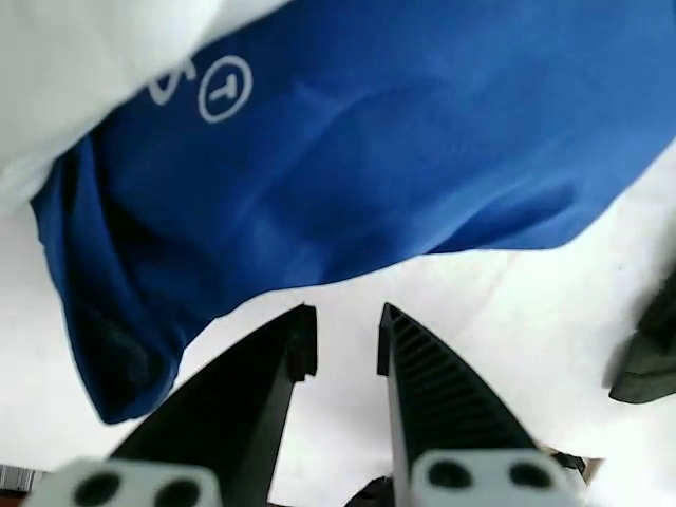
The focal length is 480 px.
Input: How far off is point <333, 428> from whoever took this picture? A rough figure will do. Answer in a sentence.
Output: Along the camera's viewing axis, point <333, 428> is 22 centimeters out.
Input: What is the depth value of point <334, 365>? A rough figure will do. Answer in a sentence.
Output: The estimated depth of point <334, 365> from the camera is 20 centimeters.
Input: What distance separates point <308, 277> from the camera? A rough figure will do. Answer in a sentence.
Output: The distance between the lens and point <308, 277> is 9 centimeters.
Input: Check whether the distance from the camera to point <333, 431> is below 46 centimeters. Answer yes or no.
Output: Yes
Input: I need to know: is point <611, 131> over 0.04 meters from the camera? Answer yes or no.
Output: Yes
